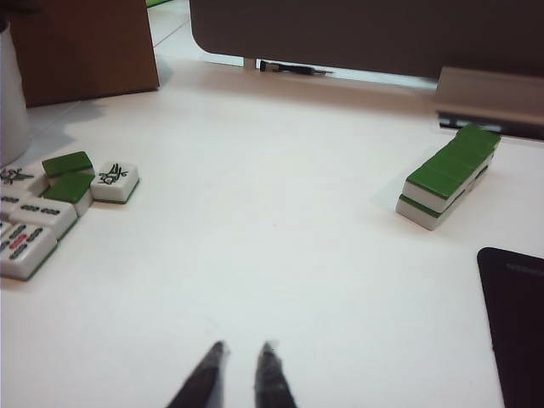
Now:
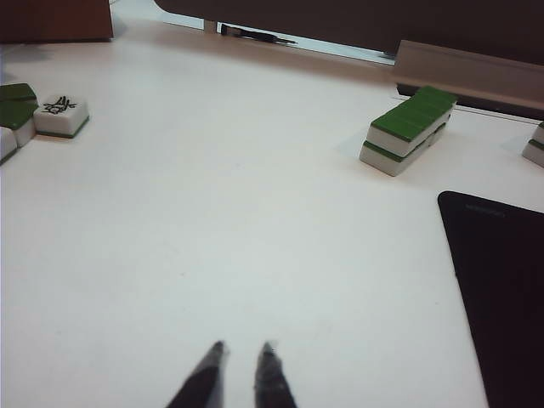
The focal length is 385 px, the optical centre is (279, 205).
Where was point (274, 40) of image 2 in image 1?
[313, 72]
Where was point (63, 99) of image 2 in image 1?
[116, 166]
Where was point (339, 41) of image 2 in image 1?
[378, 70]
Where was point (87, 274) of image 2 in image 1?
[139, 354]
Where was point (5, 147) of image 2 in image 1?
[67, 221]
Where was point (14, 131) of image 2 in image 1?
[74, 204]
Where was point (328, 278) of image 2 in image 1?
[360, 355]
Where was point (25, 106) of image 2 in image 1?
[83, 178]
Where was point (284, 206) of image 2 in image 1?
[318, 271]
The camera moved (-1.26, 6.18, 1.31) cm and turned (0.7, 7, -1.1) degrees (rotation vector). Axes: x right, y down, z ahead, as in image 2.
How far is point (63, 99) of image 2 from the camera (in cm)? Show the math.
In image 1: (116, 166)
Lens distortion: small
Without the rotation = (116, 166) rotated by (-0.7, -7, 1.1) degrees = (58, 165)
Disparity in y = 165 - 99 = 66 px
Pixels from centre = 165 - 205 = -40 px
Depth = (focal length * move down - pixels from centre * move ahead) / disparity = (385 * 6.18 - (-40) * 1.31) / 66 = (2379.3 - (-52.4)) / 66 = 2431.7 / 66 = 36.8 cm
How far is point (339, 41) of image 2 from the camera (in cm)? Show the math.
In image 1: (378, 70)
Lens distortion: small
Without the rotation = (378, 70) rotated by (-0.7, -7, 1.1) degrees = (331, 80)
Disparity in y = 80 - 41 = 39 px
Pixels from centre = 80 - 205 = -125 px
Depth = (focal length * move down - pixels from centre * move ahead) / disparity = (385 * 6.18 - (-125) * 1.31) / 39 = (2379.3 - (-163.75)) / 39 = 2543.05 / 39 = 65.2 cm
